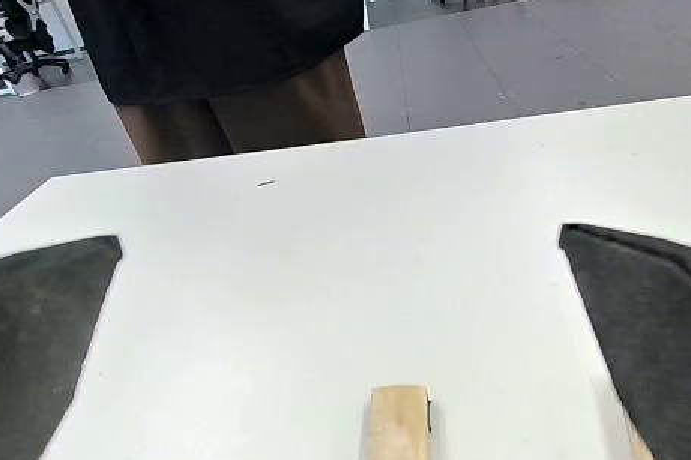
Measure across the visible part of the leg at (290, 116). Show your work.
Actual span ~ 20.0 cm
Edge pixels: (229, 139), (353, 93)
Span in the image = sqrt((353 - 229)**2 + (139 - 93)**2) = 132 px
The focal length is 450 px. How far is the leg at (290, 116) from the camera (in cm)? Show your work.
Depth = focal length * actual span / span in the image = 450 * 20.0 / 132 = 68.2 cm
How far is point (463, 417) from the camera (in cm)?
22.8
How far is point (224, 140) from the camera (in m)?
0.747
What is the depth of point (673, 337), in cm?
6.6
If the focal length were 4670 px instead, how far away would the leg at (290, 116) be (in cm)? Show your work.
Depth = focal length * actual span / span in the image = 4670 * 20.0 / 132 = 707.6 cm
